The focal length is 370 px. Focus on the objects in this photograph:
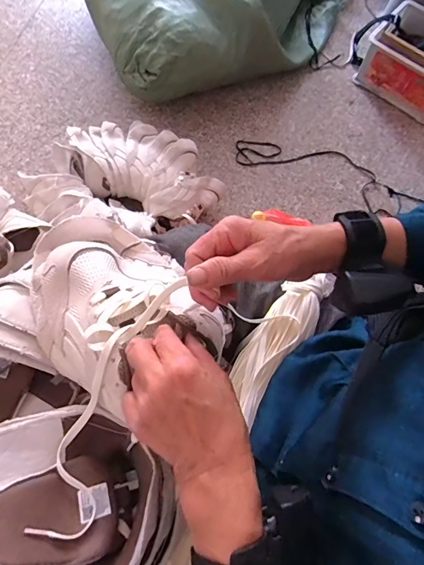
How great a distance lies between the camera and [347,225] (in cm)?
31.4

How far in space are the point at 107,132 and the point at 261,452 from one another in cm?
81.5

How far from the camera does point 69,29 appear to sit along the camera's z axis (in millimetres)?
1174

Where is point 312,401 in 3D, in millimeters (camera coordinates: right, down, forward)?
(108, 126, 412)

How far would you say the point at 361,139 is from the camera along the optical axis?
109.5 centimetres

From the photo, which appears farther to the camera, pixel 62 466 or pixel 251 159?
pixel 251 159

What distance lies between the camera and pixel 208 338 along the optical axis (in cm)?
35.4

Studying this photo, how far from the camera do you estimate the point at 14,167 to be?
1.01 m

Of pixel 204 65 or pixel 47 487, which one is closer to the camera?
pixel 47 487

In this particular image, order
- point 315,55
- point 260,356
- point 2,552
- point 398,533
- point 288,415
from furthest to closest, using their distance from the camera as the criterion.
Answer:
1. point 315,55
2. point 260,356
3. point 288,415
4. point 2,552
5. point 398,533

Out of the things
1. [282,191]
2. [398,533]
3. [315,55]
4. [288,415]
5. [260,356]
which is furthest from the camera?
[315,55]

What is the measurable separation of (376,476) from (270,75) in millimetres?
1114

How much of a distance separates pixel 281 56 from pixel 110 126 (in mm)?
557

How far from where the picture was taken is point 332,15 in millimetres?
1221

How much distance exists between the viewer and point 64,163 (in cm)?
101.3

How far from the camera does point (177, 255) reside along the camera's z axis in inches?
20.31

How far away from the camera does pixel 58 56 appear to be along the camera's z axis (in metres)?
1.14

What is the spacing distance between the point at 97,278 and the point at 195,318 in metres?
0.11

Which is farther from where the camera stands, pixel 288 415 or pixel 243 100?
pixel 243 100

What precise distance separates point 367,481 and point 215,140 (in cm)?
98.9

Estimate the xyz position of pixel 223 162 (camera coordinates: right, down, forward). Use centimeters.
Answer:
(3.3, -35.3, 105.6)

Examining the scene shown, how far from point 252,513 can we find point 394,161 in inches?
43.03

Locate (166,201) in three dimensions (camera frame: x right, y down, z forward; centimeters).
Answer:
(-10.9, -19.7, 87.1)
